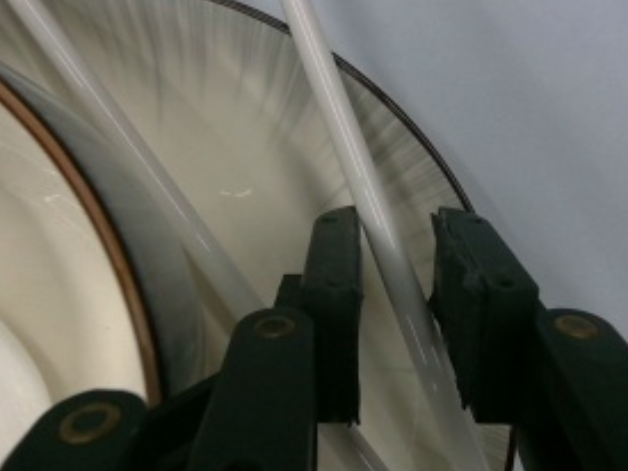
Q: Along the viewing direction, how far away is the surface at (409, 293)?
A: 9.1 cm
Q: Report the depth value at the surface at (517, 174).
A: 13.5 cm
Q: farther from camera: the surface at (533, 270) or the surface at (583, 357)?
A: The surface at (533, 270)
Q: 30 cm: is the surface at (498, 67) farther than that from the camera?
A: No
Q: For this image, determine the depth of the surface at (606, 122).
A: 13.5 cm
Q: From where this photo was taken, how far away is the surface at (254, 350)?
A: 6.6 cm
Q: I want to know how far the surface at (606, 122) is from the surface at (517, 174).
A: 3.1 cm
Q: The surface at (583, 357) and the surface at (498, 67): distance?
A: 9.7 cm
